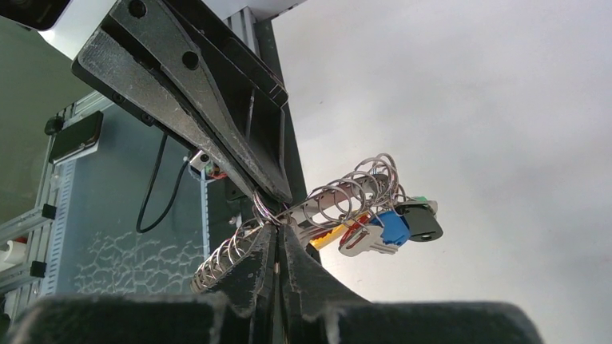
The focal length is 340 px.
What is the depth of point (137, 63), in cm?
16.3
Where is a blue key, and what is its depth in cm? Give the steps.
Pixel: (396, 231)
Endpoints: (382, 235), (403, 221)
Size in the image = sqrt((403 - 382)**2 + (235 - 221)**2) = 25 px
True size ~ 1.4 cm
Depth = focal length * true size / size in the image = 340 * 1.4 / 25 = 19.0 cm
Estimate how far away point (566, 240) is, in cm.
31.8
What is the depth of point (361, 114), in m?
0.470
